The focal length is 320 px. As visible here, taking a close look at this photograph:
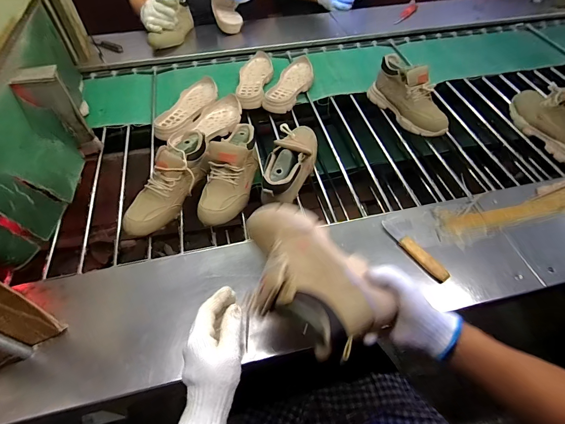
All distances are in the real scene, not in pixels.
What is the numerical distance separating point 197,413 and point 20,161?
0.594 meters

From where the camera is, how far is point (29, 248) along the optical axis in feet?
2.114

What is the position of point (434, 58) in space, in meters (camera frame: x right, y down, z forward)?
(0.606, -0.609, 1.275)

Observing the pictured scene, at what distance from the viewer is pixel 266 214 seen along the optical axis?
1.841ft

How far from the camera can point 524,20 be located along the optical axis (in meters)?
1.405

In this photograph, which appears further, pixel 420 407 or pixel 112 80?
pixel 112 80

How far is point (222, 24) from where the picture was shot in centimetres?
121.0

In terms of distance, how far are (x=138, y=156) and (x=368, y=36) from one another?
1003mm

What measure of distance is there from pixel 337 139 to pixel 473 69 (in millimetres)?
559

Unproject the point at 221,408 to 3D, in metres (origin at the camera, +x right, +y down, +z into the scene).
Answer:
(-0.072, 0.233, 0.379)

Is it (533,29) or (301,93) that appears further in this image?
(533,29)

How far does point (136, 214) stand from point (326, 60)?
0.832 metres

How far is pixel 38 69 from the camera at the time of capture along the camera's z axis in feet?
2.258

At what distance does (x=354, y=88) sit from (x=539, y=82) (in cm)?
64.7

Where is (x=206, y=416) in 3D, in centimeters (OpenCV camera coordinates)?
(-8.9, 23.7, 37.3)

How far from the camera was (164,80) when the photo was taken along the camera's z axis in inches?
43.07

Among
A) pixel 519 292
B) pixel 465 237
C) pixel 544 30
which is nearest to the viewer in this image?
pixel 519 292

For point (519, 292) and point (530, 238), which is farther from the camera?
point (530, 238)

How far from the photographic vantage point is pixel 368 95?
1.025 m

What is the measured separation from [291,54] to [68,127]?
806mm

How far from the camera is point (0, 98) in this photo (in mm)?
650

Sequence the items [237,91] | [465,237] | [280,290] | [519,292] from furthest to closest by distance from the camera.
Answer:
[237,91] → [465,237] → [519,292] → [280,290]

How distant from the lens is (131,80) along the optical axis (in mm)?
1093
